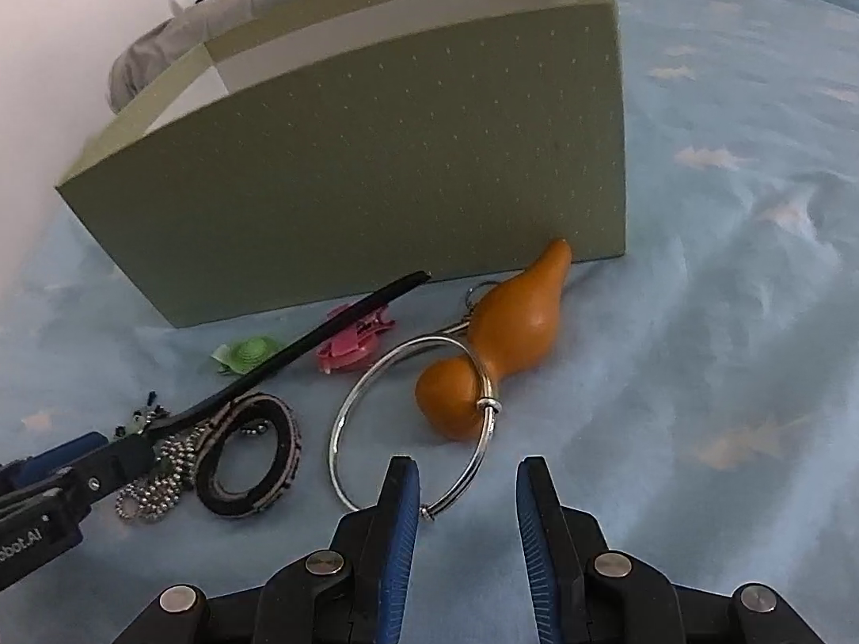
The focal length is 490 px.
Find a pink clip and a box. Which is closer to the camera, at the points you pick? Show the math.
Pink clip: pixel (352, 348), depth ≈ 17.8 cm
Box: pixel (431, 116), depth ≈ 14.3 cm
Comparison: 14.3 < 17.8
Answer: box
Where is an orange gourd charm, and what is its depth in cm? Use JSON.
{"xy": [515, 323], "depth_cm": 15.7}
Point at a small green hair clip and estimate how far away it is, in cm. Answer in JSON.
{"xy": [242, 356], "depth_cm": 19.6}
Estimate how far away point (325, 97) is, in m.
0.137
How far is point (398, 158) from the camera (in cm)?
15.7
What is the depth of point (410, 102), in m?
0.140
